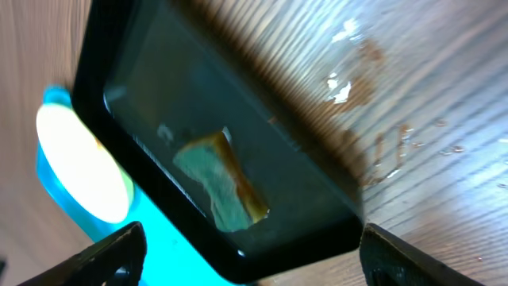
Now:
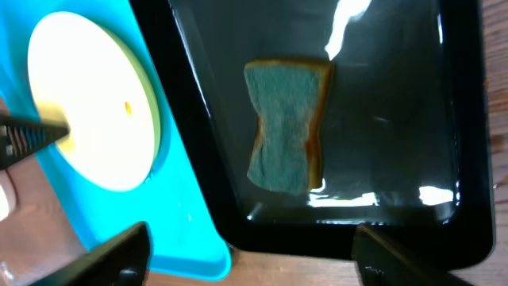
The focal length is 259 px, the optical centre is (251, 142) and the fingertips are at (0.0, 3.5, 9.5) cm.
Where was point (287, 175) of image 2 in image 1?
[234, 216]
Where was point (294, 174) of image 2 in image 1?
[237, 214]
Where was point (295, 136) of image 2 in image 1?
[224, 187]
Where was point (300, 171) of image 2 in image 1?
[239, 210]
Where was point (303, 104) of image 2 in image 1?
[216, 165]
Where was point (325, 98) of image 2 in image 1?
[230, 154]
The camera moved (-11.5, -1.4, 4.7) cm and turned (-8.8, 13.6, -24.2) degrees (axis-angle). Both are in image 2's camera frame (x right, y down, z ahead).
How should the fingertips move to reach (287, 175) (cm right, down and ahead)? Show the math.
Same point in image 1: (234, 216)
Lens distortion: small
With the camera's turn undone = (234, 216) rotated by (8.8, -13.6, 24.2) degrees = (151, 152)
Parallax in x = 151 − 287 = -136 px
Pixels from centre = 151 − 251 = -100 px
Depth = (focal length × move right − pixels from centre × move ahead) / parallax = (259 × (-11.5) − (-100) × 4.7) / (-136) = (-2978.5 − (-470)) / (-136) = -2508.5 / (-136) = 18.4 cm
Right of the camera = (x − centre x) × depth / focal length = (287 − 251) × 18.4 / 259 = 2.6 cm
Down from the camera = (y − centre y) × depth / focal length = (175 − 142) × 18.4 / 259 = 2.3 cm
Offset = (right, down, depth) − fingertips = (2.6, 2.3, 18.4) − (0.0, 3.5, 9.5) = (2.6, -1.2, 8.9) cm
Between the fingers? no
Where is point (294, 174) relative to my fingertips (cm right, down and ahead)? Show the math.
Same point in image 1: (237, 214)
Lens distortion: small
With the camera's turn undone = (237, 214) rotated by (8.8, -13.6, 24.2) degrees = (155, 151)
Parallax in x = 155 − 294 = -139 px
Pixels from centre = 155 − 251 = -96 px
Depth = (focal length × move right − pixels from centre × move ahead) / parallax = (259 × (-11.5) − (-96) × 4.7) / (-139) = (-2978.5 − (-451.2)) / (-139) = -2527.3 / (-139) = 18.2 cm
Right of the camera = (x − centre x) × depth / focal length = (294 − 251) × 18.2 / 259 = 3.0 cm
Down from the camera = (y − centre y) × depth / focal length = (174 − 142) × 18.2 / 259 = 2.2 cm
Offset = (right, down, depth) − fingertips = (3.0, 2.2, 18.2) − (0.0, 3.5, 9.5) = (3.0, -1.3, 8.7) cm
Between the fingers? no
